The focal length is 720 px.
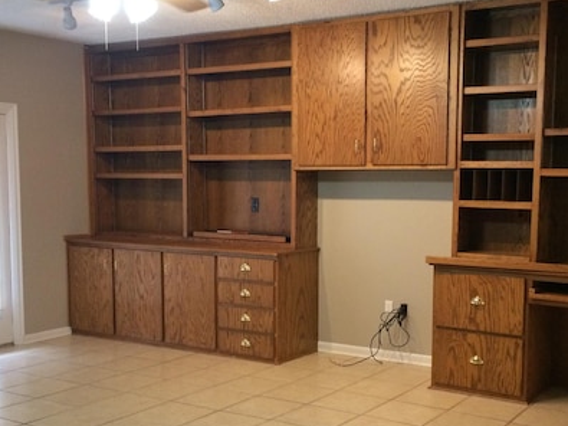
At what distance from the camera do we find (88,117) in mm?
6554

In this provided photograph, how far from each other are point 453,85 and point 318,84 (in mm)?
1033

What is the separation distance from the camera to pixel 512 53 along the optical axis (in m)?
4.76

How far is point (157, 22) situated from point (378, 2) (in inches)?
67.5

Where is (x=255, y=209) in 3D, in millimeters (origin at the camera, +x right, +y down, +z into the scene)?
(-235, -27, 5979)

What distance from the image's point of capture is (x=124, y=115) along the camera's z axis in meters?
6.57

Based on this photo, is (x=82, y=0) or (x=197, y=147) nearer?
(x=82, y=0)

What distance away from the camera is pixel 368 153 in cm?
506

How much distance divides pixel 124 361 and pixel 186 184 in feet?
5.03

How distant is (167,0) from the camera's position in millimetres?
3809

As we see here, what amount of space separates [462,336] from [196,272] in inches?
85.4

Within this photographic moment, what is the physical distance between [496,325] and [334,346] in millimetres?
1604

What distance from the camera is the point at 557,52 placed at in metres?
4.55

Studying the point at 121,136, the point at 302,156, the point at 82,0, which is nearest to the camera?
the point at 82,0

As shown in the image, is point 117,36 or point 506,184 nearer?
point 506,184

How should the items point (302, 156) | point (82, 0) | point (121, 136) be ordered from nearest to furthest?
point (82, 0) < point (302, 156) < point (121, 136)

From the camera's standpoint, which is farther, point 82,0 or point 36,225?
point 36,225

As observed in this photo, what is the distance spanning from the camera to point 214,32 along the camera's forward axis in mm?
5776

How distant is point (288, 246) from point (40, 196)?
86.6 inches

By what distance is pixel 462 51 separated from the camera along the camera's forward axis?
468 cm

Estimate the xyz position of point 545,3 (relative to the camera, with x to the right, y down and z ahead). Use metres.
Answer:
(1.58, -1.26, 4.36)

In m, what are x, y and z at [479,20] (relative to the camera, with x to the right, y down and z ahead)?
(1.30, -1.27, 4.81)

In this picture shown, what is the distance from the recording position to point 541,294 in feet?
13.8
